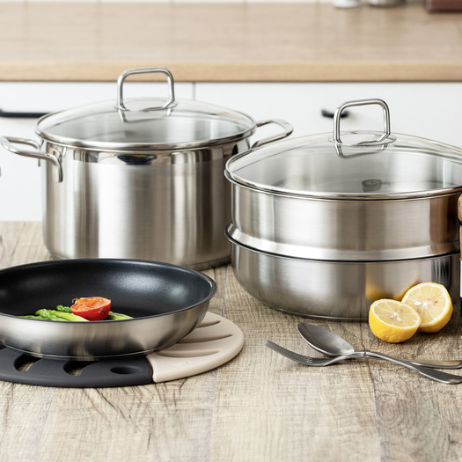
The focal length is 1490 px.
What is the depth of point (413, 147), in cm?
157.1
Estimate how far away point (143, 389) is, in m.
1.392
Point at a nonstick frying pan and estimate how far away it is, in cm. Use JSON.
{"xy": [57, 285], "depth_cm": 153.2}
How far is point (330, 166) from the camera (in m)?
1.559
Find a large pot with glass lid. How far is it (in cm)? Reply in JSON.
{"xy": [355, 216], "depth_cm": 146.2}
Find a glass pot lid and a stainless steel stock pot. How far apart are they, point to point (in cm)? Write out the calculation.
Glass pot lid: pixel (360, 165), depth ≈ 155.5 cm
Stainless steel stock pot: pixel (139, 176), depth ≈ 160.8 cm
Gap in the image plane ≈ 23.4 cm
Depth gap = 160.8 − 155.5 = 5.3 cm
Total distance = √(gap in the image plane² + depth gap²) = √(23.4² + 5.3²) = 24.0 cm
